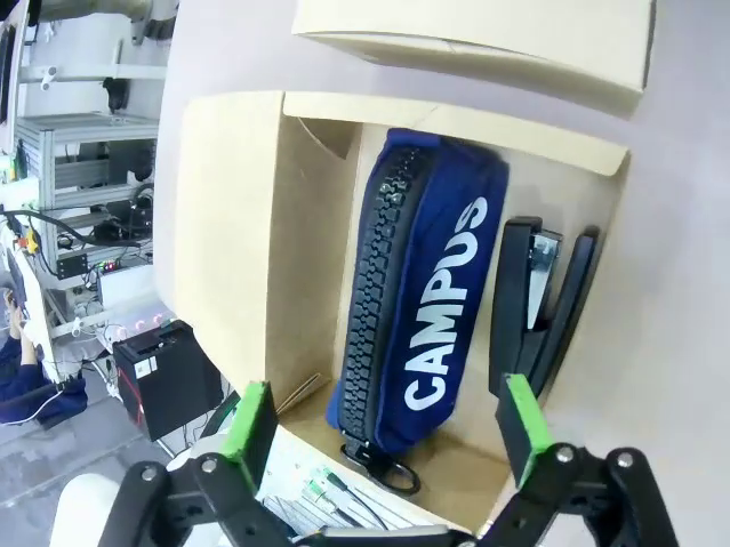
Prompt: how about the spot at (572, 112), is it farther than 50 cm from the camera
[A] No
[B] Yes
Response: [A] No

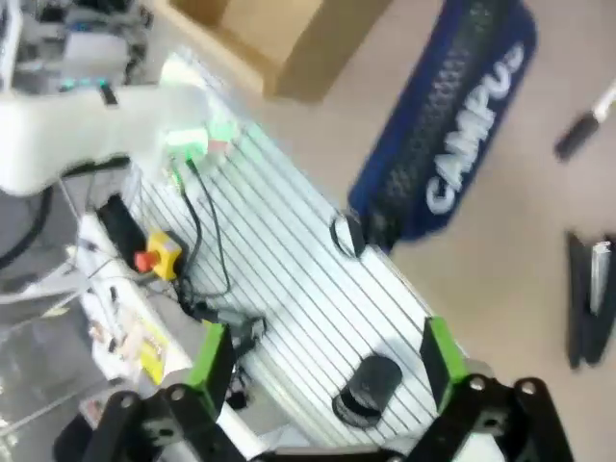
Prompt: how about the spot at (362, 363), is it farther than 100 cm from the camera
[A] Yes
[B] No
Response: [B] No

